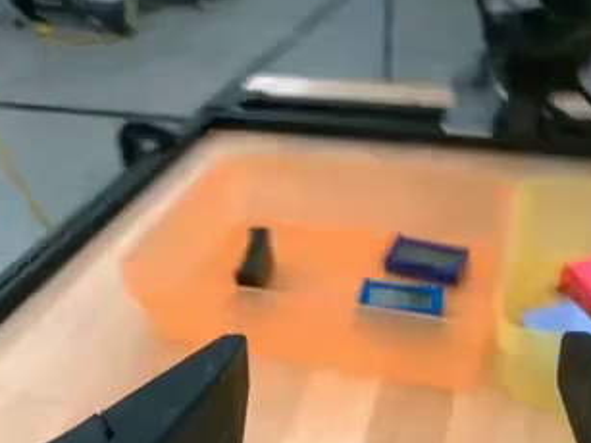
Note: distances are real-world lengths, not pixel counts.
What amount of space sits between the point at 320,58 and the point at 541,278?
324.5cm

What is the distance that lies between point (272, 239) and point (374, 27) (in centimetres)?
367.2

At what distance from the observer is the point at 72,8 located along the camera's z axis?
465.3 cm

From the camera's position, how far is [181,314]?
0.44m

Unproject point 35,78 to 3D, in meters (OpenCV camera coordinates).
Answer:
(-1.487, -0.822, 3.736)

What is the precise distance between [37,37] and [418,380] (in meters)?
4.65

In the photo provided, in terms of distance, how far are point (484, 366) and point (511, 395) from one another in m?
0.03

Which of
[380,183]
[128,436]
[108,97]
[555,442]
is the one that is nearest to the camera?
[128,436]

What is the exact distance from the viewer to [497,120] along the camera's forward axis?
67.1cm

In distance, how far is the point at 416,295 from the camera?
17.80 inches

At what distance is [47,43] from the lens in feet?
14.09

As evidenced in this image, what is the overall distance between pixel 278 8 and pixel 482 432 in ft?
14.80

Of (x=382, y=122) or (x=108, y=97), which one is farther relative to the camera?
(x=108, y=97)

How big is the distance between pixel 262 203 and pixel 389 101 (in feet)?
0.92

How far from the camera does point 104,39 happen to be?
429.4cm

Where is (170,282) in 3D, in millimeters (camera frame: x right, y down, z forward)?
(-84, 42, 432)

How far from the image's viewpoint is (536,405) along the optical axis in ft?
1.22

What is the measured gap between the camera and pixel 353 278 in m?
0.50

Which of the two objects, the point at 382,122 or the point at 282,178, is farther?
the point at 382,122

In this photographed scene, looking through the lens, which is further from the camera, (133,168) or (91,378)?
(133,168)

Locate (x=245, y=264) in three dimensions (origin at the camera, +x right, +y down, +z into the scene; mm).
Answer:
(-37, 33, 477)

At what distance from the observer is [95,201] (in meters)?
0.62

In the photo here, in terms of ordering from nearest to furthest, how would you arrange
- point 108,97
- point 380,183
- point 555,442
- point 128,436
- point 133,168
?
point 128,436 < point 555,442 < point 380,183 < point 133,168 < point 108,97
